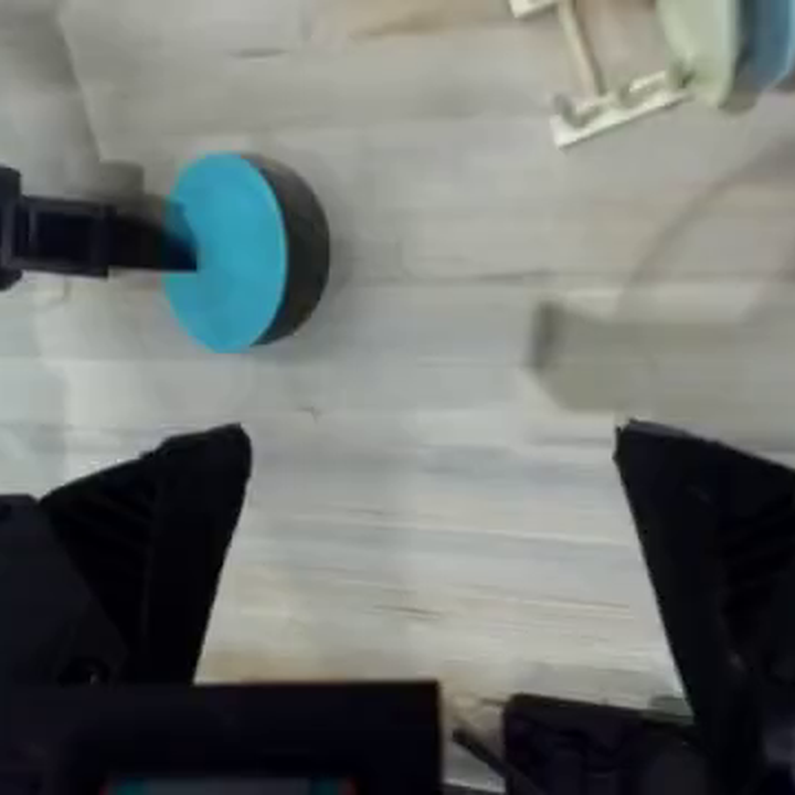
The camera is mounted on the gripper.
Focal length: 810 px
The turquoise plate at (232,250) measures 0.080 meters across.
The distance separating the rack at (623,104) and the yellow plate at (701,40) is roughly 0.063 meters.
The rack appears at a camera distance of 0.398 meters.
